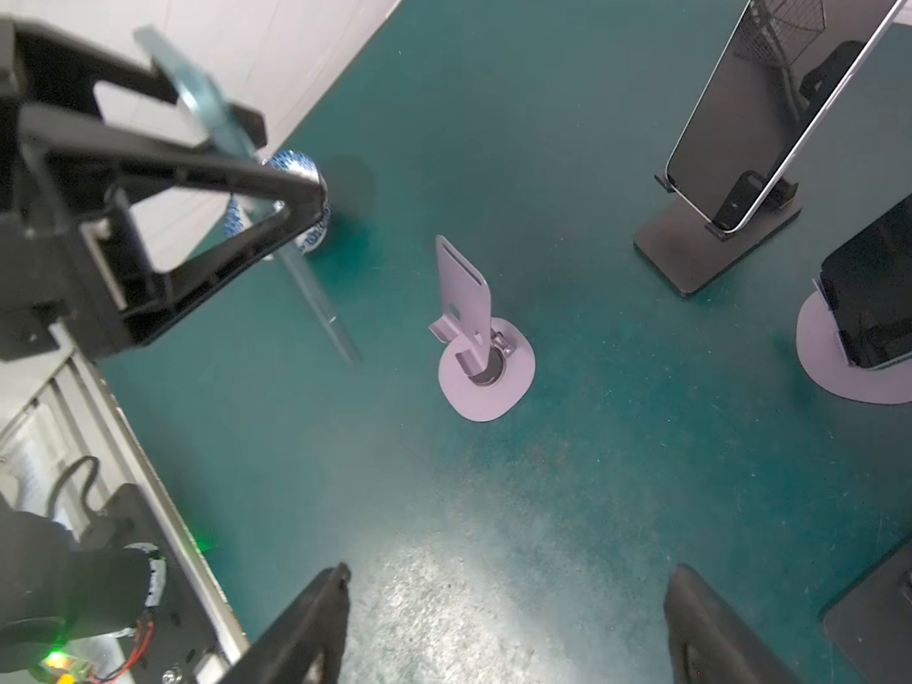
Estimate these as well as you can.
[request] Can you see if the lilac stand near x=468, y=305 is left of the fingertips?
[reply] Yes.
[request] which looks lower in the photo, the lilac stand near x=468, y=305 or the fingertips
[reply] The fingertips.
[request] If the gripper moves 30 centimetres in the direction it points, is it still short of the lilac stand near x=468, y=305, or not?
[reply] No.
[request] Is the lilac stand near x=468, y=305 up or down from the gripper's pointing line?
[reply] Down.
